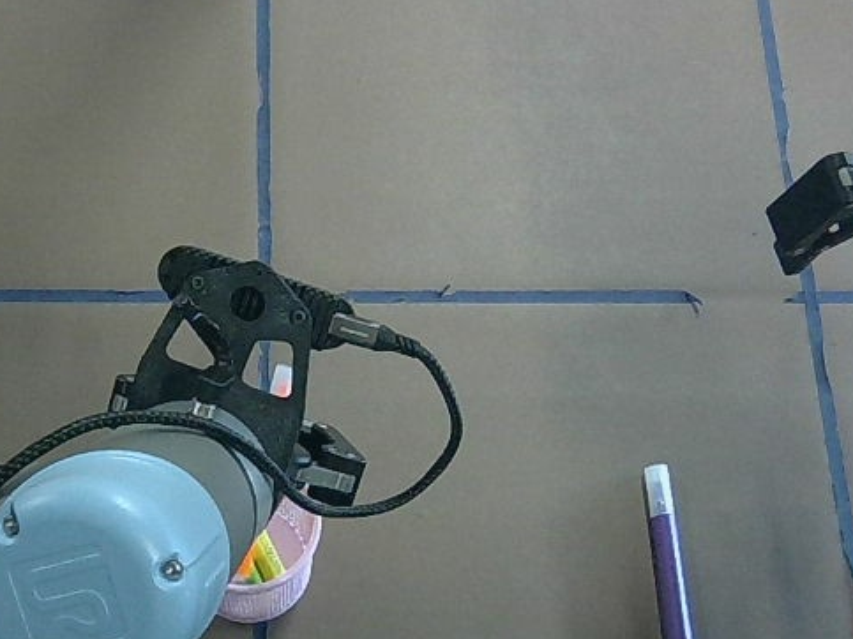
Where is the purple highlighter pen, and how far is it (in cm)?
(661, 496), 83.7 cm
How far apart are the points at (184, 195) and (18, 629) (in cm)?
58.6
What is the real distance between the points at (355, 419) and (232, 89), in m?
0.29
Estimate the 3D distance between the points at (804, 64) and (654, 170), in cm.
16.3
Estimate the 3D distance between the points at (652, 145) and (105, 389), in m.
0.45
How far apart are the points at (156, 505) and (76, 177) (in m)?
0.59
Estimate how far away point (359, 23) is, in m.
0.98
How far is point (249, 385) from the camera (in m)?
0.53
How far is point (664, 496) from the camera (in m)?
0.84
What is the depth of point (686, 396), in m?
0.88
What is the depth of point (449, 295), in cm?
89.8
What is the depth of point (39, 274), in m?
0.90
